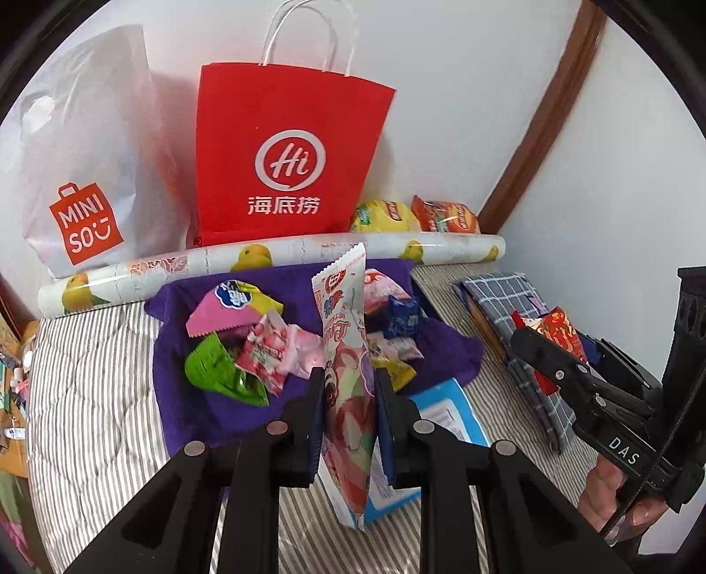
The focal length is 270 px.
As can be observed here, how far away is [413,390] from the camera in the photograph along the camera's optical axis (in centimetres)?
30.1

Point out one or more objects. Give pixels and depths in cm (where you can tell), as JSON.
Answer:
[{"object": "purple cloth", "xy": [199, 398], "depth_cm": 22.4}, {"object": "tall pink-and-white snack packet", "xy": [344, 345], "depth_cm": 11.1}, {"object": "white MINISO bag", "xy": [84, 177]}, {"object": "rolled lemon-print sheet", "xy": [309, 256], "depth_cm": 34.3}, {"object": "red paper bag", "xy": [287, 159], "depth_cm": 27.9}]

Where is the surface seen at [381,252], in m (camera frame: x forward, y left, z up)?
(0.392, -0.049, 0.080)

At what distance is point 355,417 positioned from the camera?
94 millimetres

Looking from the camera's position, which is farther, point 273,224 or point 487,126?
point 487,126

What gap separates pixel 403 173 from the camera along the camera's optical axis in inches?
19.29

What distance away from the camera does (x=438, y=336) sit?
1.099ft

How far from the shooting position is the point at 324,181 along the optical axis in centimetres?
32.3

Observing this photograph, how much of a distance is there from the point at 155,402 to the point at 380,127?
1.333 feet

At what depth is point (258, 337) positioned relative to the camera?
24.7cm

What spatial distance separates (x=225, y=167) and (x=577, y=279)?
0.728 metres

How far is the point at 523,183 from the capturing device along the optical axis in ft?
1.786

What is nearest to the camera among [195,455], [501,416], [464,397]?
[195,455]

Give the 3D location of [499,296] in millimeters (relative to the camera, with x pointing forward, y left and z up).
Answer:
(436, -273, 20)

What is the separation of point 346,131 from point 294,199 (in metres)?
0.112

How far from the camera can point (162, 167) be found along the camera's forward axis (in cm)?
23.1

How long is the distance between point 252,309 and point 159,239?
17.2cm
